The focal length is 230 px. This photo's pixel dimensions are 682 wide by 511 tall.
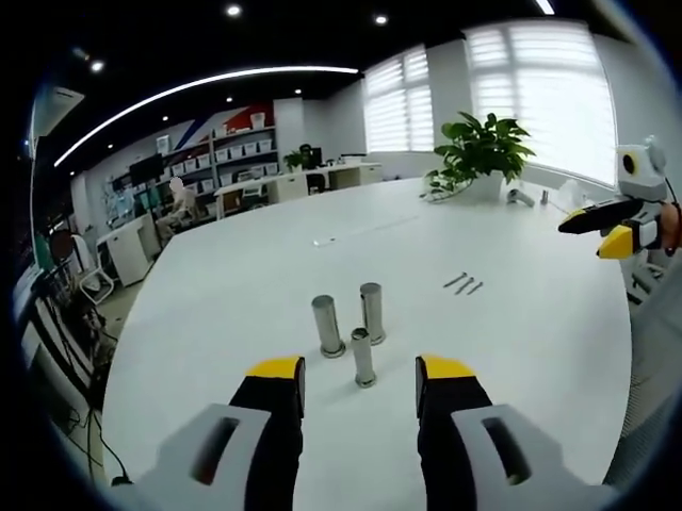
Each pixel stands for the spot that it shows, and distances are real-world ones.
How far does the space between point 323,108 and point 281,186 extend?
12.149ft

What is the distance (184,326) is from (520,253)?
607 mm

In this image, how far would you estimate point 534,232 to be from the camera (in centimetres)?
46.3

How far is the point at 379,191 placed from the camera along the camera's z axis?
3.273ft

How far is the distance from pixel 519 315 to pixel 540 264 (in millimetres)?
183

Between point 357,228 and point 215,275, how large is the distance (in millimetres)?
345

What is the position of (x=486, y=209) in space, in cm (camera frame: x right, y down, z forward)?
(43.9, -17.1, 66.1)

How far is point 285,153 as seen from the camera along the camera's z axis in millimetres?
4759

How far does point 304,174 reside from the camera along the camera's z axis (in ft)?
9.209

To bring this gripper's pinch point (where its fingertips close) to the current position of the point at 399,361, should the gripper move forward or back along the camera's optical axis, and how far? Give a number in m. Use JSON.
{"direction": "forward", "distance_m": 0.086}

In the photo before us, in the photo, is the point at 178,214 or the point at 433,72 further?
the point at 178,214

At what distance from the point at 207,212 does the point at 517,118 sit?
5.721 m

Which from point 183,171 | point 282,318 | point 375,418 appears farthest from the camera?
point 183,171

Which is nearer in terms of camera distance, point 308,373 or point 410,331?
point 308,373

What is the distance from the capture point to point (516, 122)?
1.851 feet

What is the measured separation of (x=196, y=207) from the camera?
3.462m

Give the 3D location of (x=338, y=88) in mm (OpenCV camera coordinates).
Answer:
(-433, -4100, 4282)

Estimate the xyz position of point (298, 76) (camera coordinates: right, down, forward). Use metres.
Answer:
(-1.312, -4.195, 3.772)

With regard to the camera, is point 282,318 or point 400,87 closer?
point 282,318

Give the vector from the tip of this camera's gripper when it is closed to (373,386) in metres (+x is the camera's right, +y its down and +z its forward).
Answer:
(0.012, 0.055, 0.063)

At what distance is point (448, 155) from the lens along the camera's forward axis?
732 millimetres

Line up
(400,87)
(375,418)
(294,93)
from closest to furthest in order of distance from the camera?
(375,418), (400,87), (294,93)

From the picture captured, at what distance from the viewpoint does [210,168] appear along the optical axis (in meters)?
3.976

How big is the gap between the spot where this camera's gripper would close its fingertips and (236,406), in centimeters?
7.3

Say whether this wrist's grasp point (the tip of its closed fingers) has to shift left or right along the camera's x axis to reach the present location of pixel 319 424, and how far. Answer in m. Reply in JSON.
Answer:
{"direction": "left", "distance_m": 0.034}

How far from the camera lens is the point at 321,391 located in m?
0.177

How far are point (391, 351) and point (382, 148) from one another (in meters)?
4.210
